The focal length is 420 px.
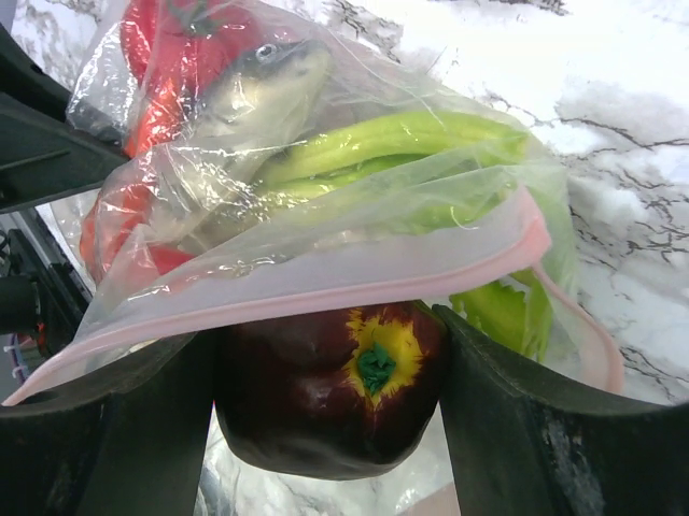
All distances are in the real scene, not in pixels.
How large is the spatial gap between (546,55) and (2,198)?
292 millimetres

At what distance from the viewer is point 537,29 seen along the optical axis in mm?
191

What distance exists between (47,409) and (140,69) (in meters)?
0.216

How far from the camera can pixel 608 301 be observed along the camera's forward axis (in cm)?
18.1

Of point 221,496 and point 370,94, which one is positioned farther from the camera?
point 221,496

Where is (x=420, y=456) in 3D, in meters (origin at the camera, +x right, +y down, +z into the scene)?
(0.040, 0.109, 0.233)

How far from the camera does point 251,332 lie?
0.370 ft

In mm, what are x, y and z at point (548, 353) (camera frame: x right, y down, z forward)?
(91, 42, 189)

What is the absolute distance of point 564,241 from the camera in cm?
17.7

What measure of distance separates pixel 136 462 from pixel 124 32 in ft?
0.768

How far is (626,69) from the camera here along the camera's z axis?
0.570 ft

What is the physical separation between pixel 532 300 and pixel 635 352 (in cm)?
5.2

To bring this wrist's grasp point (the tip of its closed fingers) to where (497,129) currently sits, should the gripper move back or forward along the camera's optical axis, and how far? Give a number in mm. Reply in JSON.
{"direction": "forward", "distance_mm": 27}

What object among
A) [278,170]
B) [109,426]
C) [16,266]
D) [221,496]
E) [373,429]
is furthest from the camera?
[16,266]

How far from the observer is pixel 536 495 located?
6.9 cm

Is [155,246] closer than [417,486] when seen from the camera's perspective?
Yes

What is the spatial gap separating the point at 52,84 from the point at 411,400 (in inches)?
10.97

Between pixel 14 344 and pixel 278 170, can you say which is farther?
pixel 14 344

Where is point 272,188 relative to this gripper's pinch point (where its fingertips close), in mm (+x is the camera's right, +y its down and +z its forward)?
(-28, -53, 45)

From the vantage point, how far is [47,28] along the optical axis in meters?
0.441

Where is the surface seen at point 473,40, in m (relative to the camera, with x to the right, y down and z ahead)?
(0.062, -0.109, 0.206)

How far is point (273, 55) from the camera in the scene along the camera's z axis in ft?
0.696

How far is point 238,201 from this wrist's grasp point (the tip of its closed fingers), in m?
0.080

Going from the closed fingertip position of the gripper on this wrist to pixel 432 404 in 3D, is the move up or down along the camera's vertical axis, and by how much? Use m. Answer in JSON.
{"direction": "down", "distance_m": 0.020}

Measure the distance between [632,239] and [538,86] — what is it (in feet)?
0.261

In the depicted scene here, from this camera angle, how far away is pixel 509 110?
0.199m

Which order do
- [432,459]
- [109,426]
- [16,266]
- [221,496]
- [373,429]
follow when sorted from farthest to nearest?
[16,266] → [221,496] → [432,459] → [373,429] → [109,426]
